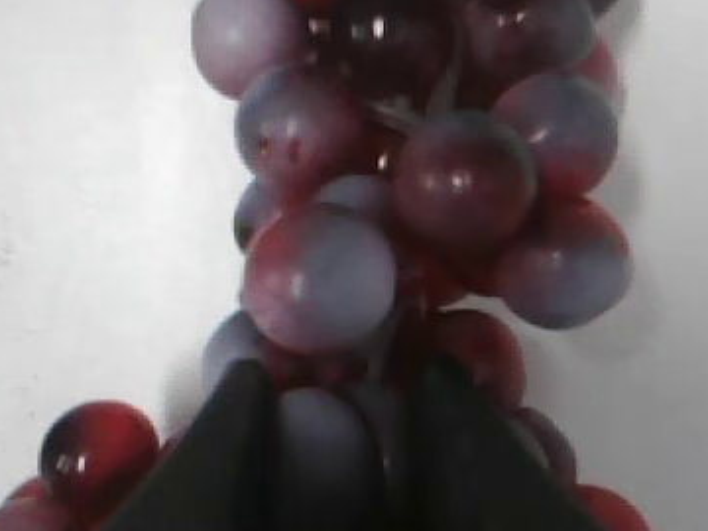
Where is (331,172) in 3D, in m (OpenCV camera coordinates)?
(-0.003, -0.013, 0.131)

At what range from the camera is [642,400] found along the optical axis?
18.1cm

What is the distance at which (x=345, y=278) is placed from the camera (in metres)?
0.111

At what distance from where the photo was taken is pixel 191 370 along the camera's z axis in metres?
0.186

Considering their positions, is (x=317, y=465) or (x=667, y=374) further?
(x=667, y=374)

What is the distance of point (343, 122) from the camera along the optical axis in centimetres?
12.9

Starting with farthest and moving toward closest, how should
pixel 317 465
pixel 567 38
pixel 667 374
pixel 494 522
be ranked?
pixel 667 374
pixel 567 38
pixel 317 465
pixel 494 522

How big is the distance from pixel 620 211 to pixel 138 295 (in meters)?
0.092

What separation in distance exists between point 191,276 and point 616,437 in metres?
0.086

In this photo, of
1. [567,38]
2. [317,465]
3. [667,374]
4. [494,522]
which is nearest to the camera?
[494,522]

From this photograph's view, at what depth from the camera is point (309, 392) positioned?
4.55 inches

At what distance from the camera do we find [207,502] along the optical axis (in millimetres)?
87

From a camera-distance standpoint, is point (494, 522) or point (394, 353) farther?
point (394, 353)

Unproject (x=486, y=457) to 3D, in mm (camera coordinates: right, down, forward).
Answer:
(13, 18, 93)

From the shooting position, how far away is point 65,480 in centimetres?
13.4

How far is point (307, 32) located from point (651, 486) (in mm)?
107

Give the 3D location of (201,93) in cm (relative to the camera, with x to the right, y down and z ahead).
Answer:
(-2.9, -3.2, 18.0)

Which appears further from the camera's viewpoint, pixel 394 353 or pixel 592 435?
pixel 592 435

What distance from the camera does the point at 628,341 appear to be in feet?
0.590

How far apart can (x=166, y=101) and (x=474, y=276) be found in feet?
0.258

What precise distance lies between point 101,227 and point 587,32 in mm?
98

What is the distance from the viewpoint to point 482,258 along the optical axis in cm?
12.7

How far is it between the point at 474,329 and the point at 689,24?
3.05 inches
